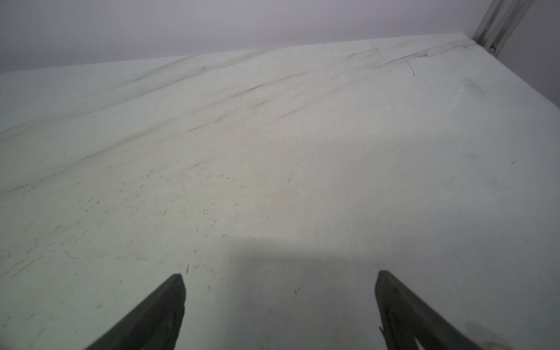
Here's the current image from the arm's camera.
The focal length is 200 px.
Which sits further from the lens, pixel (310, 332) or pixel (327, 180)?
Pixel (327, 180)
13 cm: is pixel (271, 60) farther than that from the camera? Return a boolean.
True
What distance separates pixel (310, 240) from the camera?
14.1 cm
what depth is pixel (462, 290) at
11.8 cm
Is pixel (365, 171) less than 10 cm out from the lens? Return a boolean.
False
camera to pixel (474, 178) distance pls
15.9 cm
Distance from pixel (271, 60) to pixel (474, 178)?
27.8 cm
